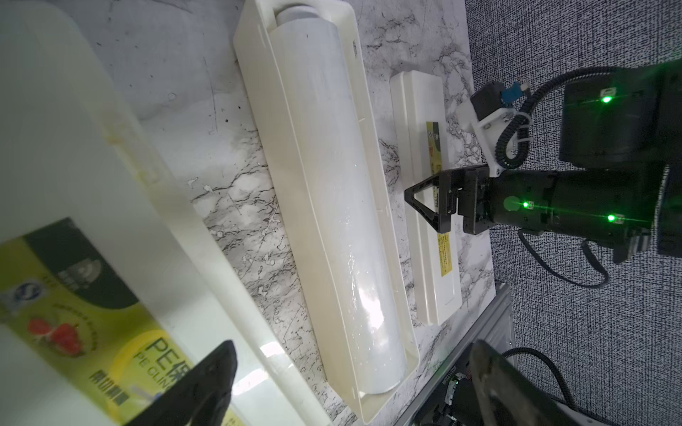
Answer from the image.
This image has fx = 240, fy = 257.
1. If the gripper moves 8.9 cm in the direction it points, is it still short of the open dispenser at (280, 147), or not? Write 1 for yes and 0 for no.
1
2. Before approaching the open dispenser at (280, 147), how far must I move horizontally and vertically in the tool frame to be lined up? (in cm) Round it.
Left by 5 cm; up by 5 cm
